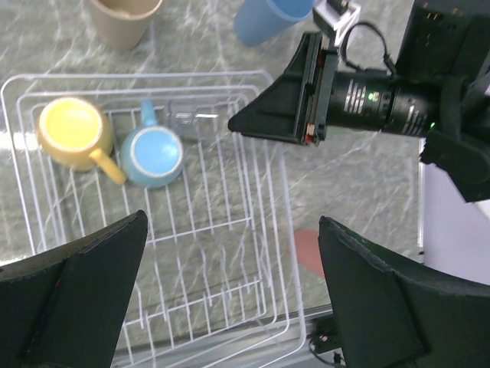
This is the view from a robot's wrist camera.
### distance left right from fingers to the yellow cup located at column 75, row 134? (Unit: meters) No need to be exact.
Left 0.17 m

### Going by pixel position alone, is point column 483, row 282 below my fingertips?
Yes

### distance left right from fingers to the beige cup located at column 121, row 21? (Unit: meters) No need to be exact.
Left 0.13 m

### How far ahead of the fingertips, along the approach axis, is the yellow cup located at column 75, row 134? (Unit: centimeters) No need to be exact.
About 15 cm

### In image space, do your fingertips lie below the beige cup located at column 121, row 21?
Yes

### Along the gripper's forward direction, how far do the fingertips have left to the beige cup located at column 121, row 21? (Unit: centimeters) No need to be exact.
About 26 cm

